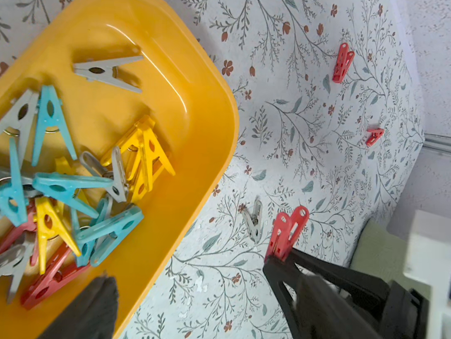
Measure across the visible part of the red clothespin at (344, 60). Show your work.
Physical size: about 5.7 cm
Edge pixels: (339, 82), (348, 45)
Apparent size = sqrt((348 - 339)^2 + (82 - 45)^2) = 38 px
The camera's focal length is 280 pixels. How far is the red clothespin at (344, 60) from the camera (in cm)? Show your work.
Distance = focal length * physical size / apparent size = 280 * 5.7 / 38 = 42.0 cm
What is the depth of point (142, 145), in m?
0.24
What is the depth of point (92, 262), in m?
0.24
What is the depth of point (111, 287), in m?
0.09
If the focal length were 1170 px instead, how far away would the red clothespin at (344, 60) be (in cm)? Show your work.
Distance = focal length * physical size / apparent size = 1170 * 5.7 / 38 = 175.5 cm
